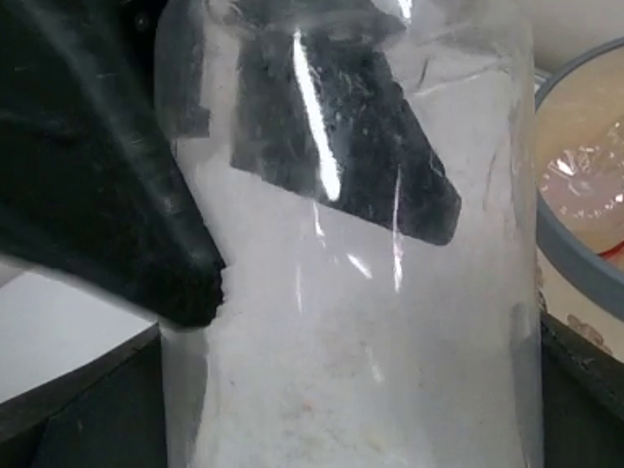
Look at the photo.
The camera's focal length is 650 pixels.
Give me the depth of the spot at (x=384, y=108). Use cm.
9.1
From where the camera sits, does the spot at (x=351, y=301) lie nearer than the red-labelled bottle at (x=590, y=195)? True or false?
true
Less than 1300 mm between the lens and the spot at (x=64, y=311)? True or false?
true
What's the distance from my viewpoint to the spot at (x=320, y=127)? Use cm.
9.1
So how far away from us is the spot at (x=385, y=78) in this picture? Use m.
0.091
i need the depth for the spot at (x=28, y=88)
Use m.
0.105
